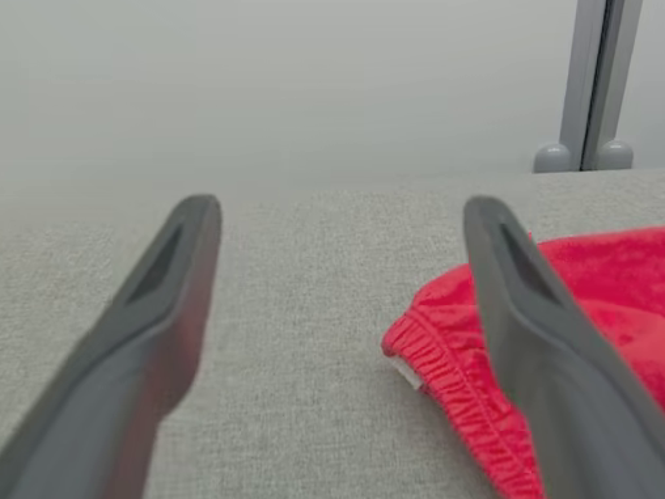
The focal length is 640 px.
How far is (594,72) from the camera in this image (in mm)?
671

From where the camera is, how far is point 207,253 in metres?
0.095

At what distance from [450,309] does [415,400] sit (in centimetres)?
3.9

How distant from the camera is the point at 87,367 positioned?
75 millimetres

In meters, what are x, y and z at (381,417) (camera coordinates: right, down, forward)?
(0.019, 0.064, 0.258)

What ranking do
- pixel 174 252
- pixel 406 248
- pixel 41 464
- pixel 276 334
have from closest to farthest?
1. pixel 41 464
2. pixel 174 252
3. pixel 276 334
4. pixel 406 248

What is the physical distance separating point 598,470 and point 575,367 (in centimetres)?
1.2

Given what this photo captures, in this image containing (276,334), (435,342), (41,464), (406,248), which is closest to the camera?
(41,464)

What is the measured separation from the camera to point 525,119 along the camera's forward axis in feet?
2.288

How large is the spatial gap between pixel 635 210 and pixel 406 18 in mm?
350

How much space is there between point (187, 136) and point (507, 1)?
1.214 ft

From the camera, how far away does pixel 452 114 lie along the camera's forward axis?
693 millimetres

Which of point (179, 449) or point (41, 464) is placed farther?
point (179, 449)

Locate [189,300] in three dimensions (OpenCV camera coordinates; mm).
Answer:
(-18, 6, 86)

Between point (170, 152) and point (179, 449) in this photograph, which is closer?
point (179, 449)

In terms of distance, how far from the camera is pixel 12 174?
0.742m

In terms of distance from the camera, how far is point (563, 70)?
2.174 ft

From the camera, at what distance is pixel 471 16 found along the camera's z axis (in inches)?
24.70

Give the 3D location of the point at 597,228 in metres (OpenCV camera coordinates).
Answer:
(0.148, -0.011, 0.354)

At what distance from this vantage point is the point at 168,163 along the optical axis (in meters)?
0.733

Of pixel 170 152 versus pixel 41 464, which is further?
pixel 170 152

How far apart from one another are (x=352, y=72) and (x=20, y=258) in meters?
0.397
